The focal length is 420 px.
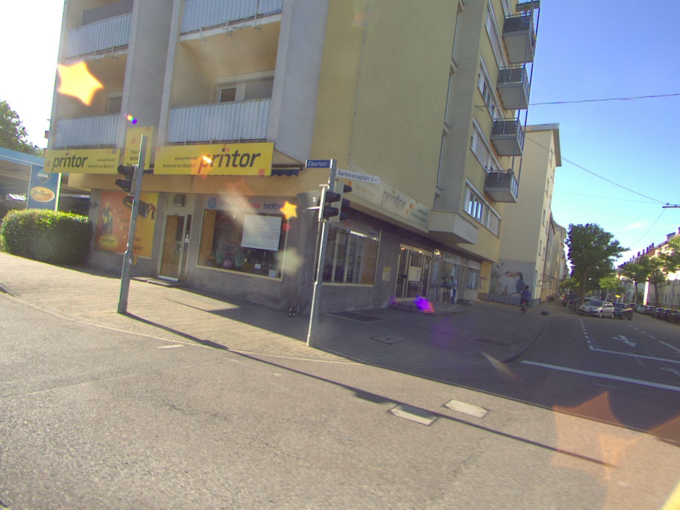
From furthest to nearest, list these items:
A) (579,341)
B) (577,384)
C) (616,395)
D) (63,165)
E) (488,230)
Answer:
(488,230)
(579,341)
(63,165)
(577,384)
(616,395)

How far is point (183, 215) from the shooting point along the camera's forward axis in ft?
44.4

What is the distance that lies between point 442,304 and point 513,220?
21.5m

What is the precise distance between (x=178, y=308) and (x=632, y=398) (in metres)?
9.25

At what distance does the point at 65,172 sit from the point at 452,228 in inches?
544

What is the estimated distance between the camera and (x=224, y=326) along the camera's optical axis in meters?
8.62

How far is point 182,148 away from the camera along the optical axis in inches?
444

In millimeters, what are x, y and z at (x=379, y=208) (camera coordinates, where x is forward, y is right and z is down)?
(12431, 1182, -1324)

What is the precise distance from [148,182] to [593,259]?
46.6m

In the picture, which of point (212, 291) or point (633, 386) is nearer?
point (633, 386)

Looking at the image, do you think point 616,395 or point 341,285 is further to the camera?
point 341,285

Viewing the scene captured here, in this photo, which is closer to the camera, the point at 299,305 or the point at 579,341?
the point at 299,305

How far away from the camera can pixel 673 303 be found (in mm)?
70622

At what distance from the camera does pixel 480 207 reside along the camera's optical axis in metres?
25.6

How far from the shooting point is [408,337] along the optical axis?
34.9ft

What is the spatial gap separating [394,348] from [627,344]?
44.0 ft

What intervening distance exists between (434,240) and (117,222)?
550 inches

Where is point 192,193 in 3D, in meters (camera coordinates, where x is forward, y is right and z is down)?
(13.12, -4.60, -1.86)

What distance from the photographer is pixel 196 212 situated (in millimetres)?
13299

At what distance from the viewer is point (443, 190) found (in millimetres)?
21145

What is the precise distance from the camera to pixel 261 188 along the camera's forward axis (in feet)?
38.6

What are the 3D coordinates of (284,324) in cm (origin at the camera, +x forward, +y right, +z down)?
(981, -130, 157)

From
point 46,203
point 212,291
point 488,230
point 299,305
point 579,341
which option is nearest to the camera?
point 299,305
